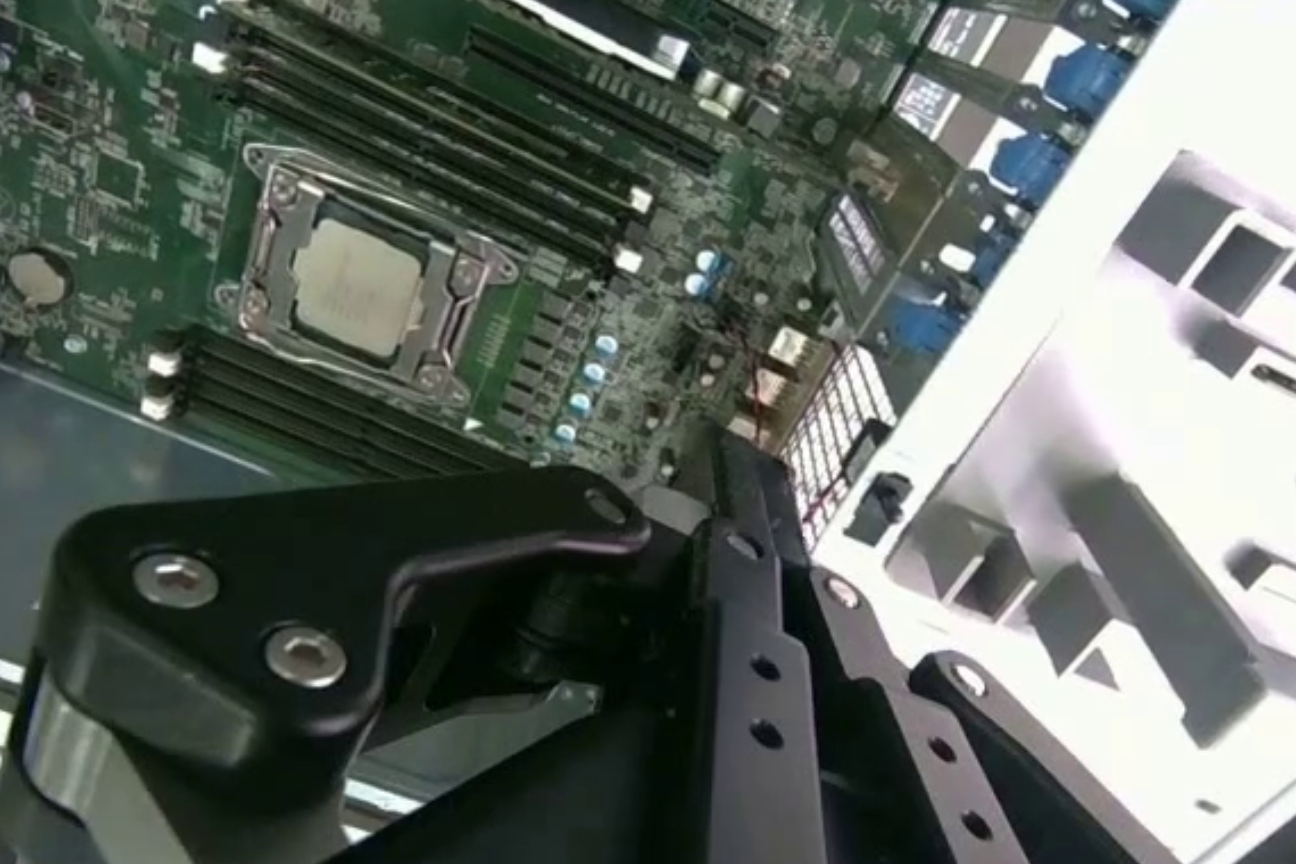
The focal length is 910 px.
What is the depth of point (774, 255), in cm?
32.8
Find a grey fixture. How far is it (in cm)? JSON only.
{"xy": [1131, 562], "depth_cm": 35.5}
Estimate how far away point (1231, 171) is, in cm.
32.3
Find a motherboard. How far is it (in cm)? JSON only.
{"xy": [105, 148], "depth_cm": 31.6}
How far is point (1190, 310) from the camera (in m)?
0.345
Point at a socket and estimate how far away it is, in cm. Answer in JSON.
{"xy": [358, 278], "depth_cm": 33.1}
